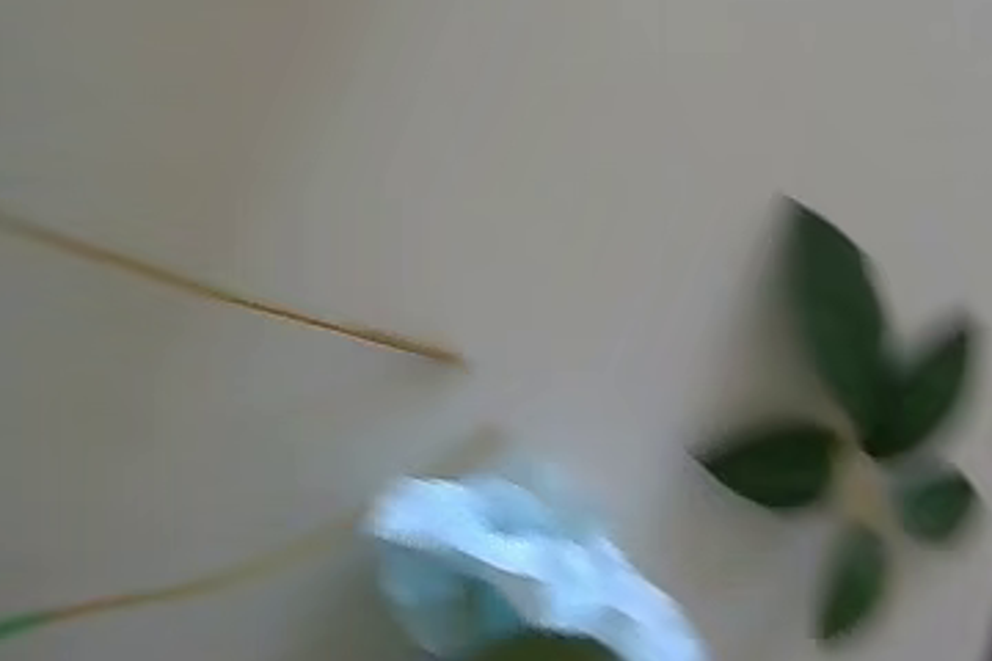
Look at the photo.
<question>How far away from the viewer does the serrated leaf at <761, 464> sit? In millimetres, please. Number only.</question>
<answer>354</answer>
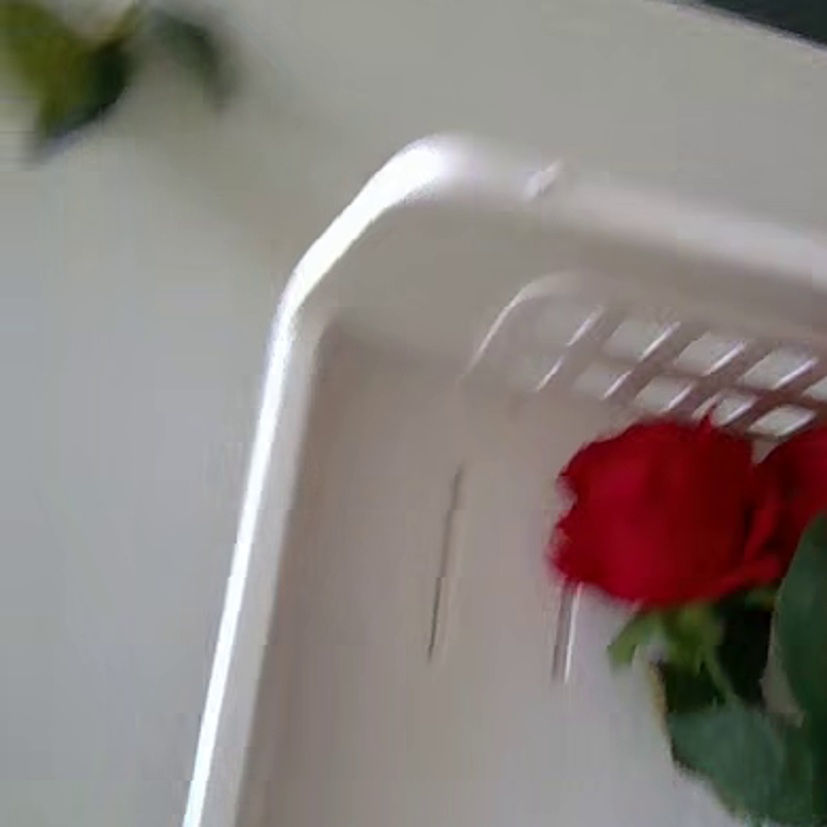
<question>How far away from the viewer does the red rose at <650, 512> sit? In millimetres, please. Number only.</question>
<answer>271</answer>
